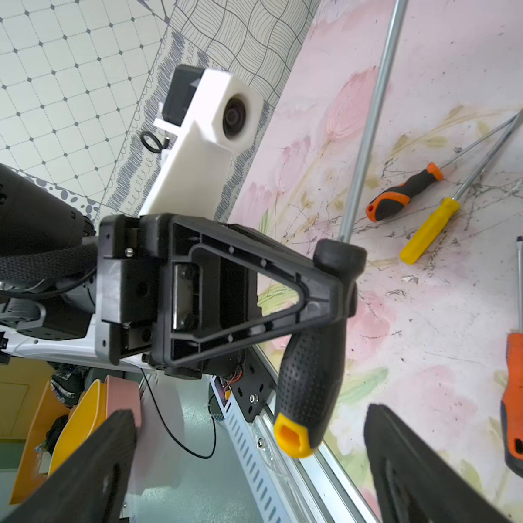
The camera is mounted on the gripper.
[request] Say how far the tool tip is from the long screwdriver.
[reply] The gap is 36 millimeters.
